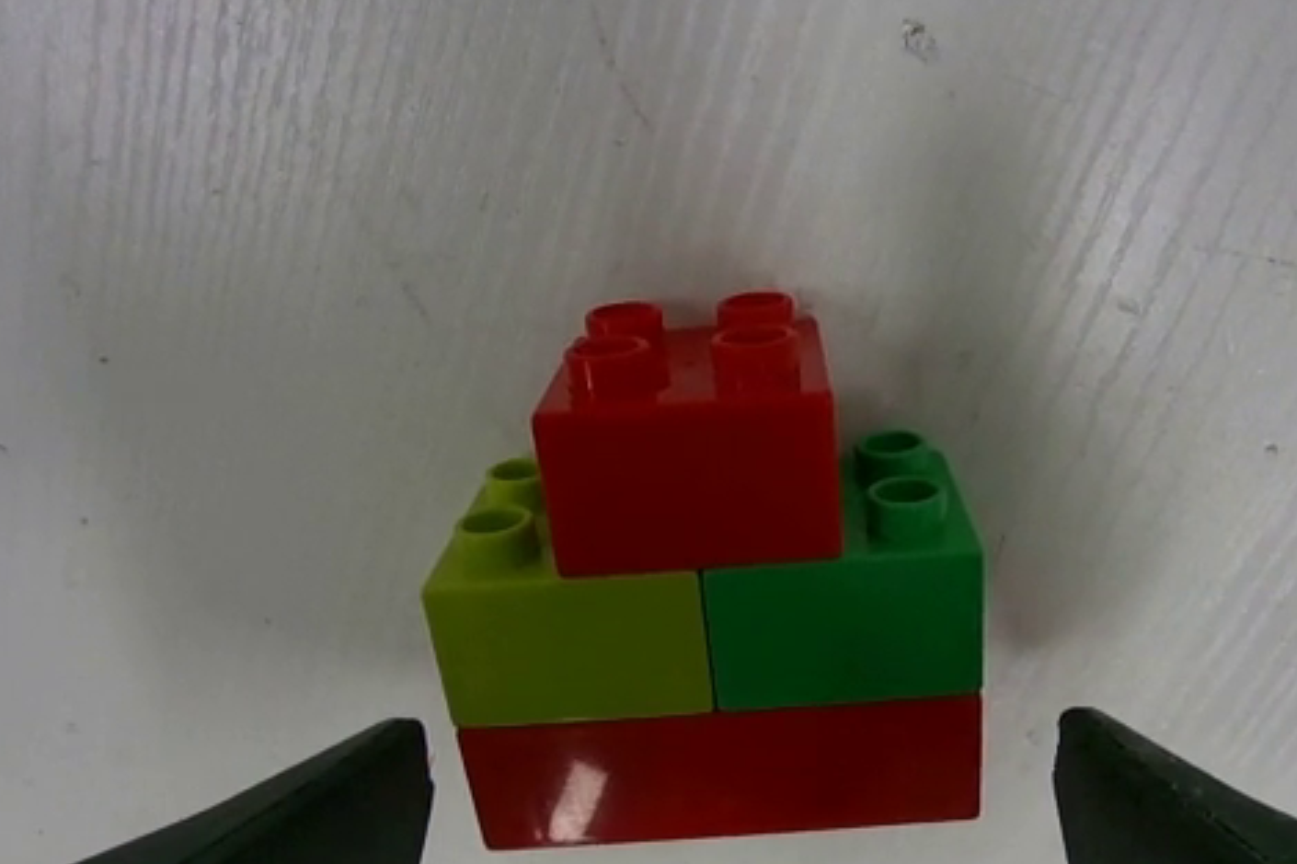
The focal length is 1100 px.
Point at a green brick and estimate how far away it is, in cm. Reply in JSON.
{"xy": [867, 625], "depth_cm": 12.5}
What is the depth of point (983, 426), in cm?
14.8
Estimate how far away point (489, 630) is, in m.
0.124
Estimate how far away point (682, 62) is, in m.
0.127
